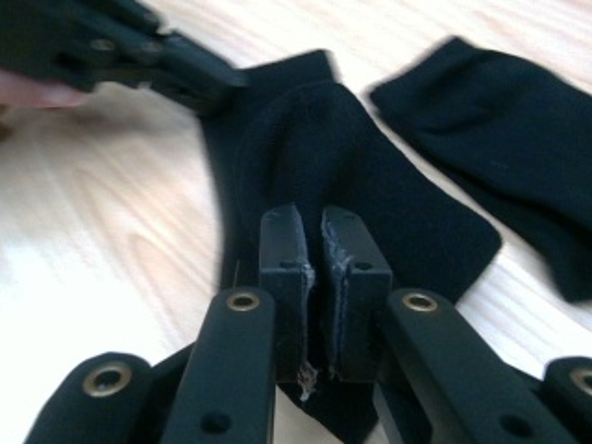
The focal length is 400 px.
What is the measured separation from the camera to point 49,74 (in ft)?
0.447

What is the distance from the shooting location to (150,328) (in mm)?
147

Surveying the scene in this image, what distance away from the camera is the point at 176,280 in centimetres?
15.7

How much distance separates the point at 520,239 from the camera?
0.544ft

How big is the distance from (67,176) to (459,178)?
177 millimetres

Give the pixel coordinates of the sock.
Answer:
(311, 150)

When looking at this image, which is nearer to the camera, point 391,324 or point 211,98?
point 391,324

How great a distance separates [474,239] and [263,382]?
11.7 centimetres

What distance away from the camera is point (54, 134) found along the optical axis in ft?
0.643

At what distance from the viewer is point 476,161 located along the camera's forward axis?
170 mm

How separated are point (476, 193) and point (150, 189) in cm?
14.0

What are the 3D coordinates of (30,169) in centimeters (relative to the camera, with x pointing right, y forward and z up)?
(-12.9, 18.5, 2.6)

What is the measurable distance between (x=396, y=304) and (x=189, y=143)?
0.484ft

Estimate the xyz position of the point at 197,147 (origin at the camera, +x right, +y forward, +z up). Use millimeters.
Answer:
(-48, 191, 36)

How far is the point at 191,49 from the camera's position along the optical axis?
0.166 metres

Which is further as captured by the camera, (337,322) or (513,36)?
(513,36)

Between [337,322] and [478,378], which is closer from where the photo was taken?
[478,378]

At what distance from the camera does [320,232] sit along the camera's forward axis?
10.2 centimetres
